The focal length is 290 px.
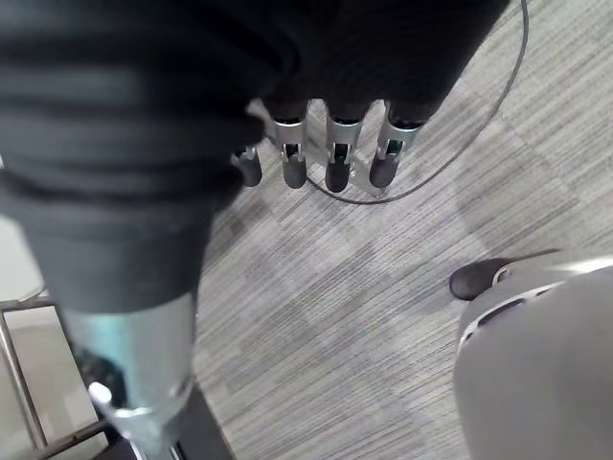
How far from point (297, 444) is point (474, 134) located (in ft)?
2.624

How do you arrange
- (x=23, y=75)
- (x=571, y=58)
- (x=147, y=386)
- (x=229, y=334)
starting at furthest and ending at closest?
(x=229, y=334) → (x=571, y=58) → (x=147, y=386) → (x=23, y=75)

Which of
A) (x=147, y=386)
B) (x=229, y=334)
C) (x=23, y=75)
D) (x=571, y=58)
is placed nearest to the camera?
(x=23, y=75)

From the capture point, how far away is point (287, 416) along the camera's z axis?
2.347 feet

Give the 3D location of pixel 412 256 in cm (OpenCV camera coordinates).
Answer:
(23.4, 3.1, 59.6)

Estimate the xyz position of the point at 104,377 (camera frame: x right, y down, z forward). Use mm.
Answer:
(-42, 30, 63)

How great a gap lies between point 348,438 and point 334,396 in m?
0.096

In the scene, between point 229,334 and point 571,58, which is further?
point 229,334

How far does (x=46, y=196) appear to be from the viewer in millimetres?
46

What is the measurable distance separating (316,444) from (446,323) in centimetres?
42.2

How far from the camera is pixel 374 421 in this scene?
636mm

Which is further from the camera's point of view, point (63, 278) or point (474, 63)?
point (474, 63)

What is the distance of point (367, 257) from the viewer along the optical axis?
2.072 ft

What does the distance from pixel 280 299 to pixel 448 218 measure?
41.9 centimetres

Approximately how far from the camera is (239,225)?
76.5 centimetres

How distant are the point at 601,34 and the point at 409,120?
0.710 m

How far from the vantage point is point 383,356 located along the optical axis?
621 millimetres

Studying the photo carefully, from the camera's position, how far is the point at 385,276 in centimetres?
61.7

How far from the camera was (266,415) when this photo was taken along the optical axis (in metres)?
0.739

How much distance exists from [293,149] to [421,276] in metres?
0.518

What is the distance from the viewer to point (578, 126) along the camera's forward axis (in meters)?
0.509

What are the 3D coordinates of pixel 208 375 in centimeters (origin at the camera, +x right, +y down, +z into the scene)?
(-25.5, 37.8, 81.6)

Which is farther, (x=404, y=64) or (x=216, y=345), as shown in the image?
(x=216, y=345)
